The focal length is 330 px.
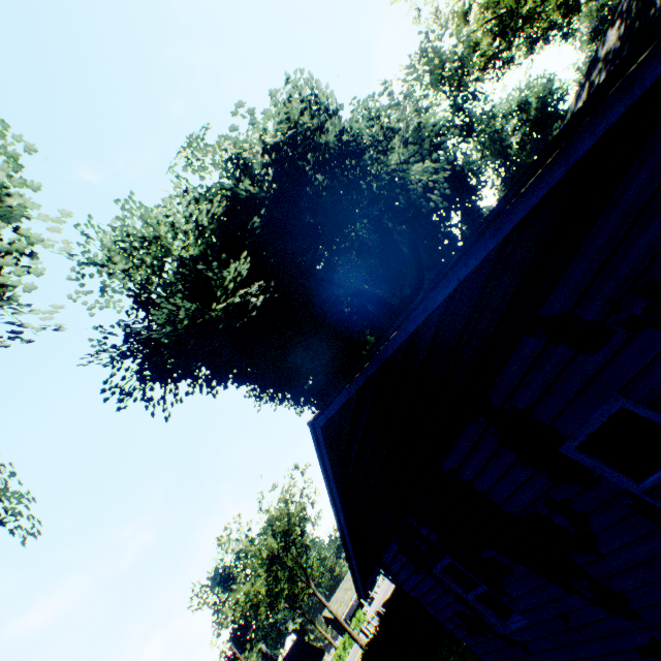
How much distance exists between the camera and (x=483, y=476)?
4801 mm

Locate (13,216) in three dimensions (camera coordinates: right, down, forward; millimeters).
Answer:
(-5743, -2071, 5996)

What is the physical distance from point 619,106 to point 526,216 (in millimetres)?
1042

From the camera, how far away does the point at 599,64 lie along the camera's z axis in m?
11.5

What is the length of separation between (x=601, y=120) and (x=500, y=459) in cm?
393

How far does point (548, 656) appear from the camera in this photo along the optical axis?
235 inches

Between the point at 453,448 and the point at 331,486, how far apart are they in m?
3.14

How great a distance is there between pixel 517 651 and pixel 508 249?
26.7 ft

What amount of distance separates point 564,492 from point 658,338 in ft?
7.66

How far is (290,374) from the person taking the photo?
23.6 m

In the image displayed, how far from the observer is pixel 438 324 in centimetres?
404

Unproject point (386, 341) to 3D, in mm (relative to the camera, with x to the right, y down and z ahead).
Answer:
(658, 127, 3861)

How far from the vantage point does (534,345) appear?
344cm

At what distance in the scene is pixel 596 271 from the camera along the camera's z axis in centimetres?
281

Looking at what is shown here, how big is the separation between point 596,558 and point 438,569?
3563 mm

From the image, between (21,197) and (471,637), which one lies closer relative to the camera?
(471,637)

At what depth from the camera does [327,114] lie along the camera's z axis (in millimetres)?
16062

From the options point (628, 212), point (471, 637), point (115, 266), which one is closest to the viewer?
point (628, 212)

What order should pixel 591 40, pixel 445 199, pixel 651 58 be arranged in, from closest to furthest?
pixel 651 58 < pixel 445 199 < pixel 591 40

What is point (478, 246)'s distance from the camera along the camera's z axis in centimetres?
280

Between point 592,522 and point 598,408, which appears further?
point 592,522

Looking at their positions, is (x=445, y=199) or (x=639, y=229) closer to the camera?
(x=639, y=229)

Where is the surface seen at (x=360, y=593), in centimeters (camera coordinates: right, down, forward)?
(85, 730, 918)
